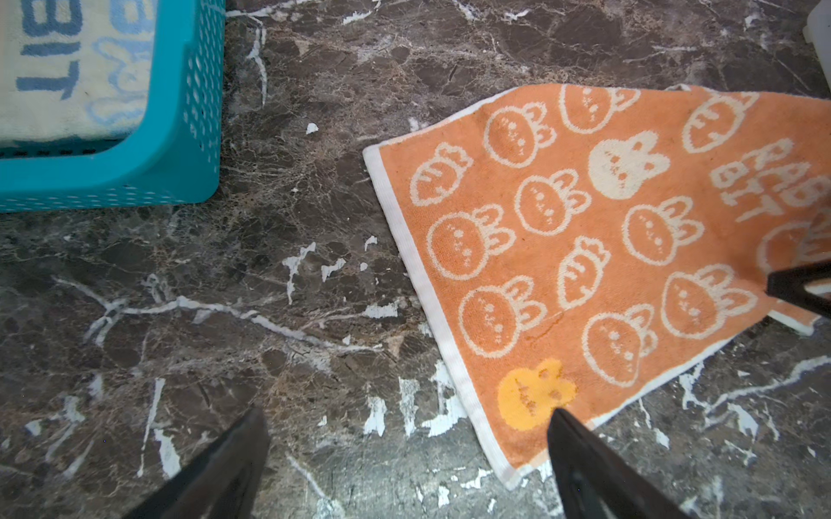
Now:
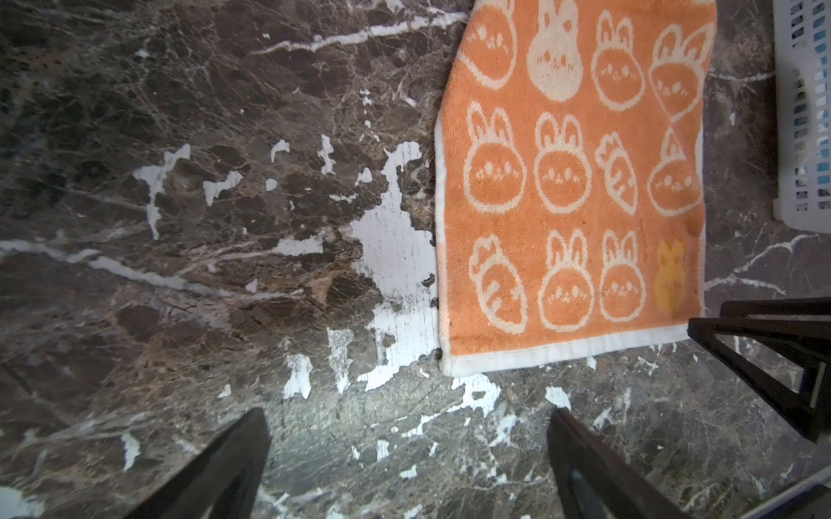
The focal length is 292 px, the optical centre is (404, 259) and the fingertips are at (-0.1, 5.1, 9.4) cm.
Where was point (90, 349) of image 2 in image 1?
[244, 378]
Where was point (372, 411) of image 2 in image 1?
[434, 456]
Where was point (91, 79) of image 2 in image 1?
[267, 207]
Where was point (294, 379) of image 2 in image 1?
[372, 418]
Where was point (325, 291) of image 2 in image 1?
[398, 346]
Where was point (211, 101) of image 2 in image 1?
[330, 214]
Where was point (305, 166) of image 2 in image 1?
[387, 253]
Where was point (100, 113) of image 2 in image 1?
[269, 226]
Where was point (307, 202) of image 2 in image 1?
[387, 278]
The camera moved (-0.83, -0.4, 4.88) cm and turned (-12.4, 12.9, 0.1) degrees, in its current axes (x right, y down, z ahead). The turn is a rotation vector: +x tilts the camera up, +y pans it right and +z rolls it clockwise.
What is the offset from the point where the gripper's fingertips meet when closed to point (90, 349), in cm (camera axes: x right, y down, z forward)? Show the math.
Same point in image 1: (244, 378)
Lens distortion: small
With the camera's turn undone = (244, 378) rotated by (12.4, -12.9, -0.1) degrees = (160, 323)
Parallax in x = 160 − 90 = 70 px
Pixels from centre = 160 − 404 = -244 px
Depth = (focal length × move right − pixels from centre × move ahead) / parallax = (292 × (-0.83) − (-244) × 4.88) / 70 = (-242.36 − (-1190.72)) / 70 = 948.36 / 70 = 13.5 cm
Right of the camera ≈ -14.6 cm
Down from the camera ≈ 3.9 cm
Offset = (right, down, depth) − fingertips = (-14.6, 3.9, 13.5) − (-0.1, 5.1, 9.4) = (-14.5, -1.2, 4.1) cm
Would the fingertips close on that exact spot? no
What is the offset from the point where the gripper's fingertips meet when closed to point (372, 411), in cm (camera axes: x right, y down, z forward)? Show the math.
Same point in image 1: (434, 456)
Lens distortion: small, but non-square pixels can throw off triangulation
Depth by eye ≈ 17.5 cm
Right of the camera ≈ -1.9 cm
Down from the camera ≈ 8.5 cm
Offset = (right, down, depth) − fingertips = (-1.9, 8.5, 17.5) − (-0.1, 5.1, 9.4) = (-1.8, 3.4, 8.1) cm
Would the fingertips close on that exact spot? no
